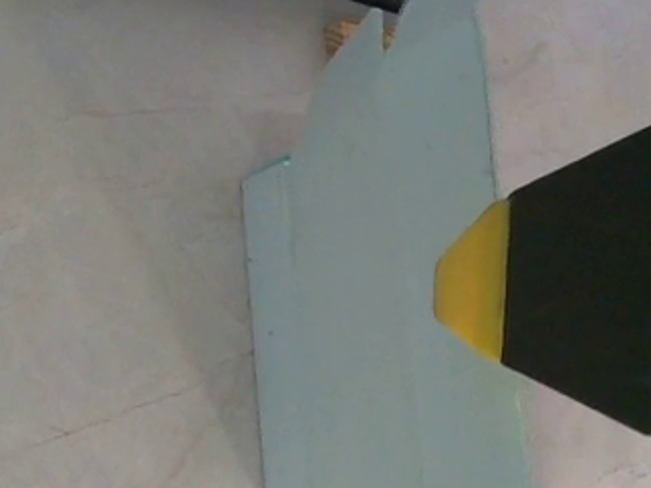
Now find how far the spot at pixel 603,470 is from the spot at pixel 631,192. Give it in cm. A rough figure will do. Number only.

40

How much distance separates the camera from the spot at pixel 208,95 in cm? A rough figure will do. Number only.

36

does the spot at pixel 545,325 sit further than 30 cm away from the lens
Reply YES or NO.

NO

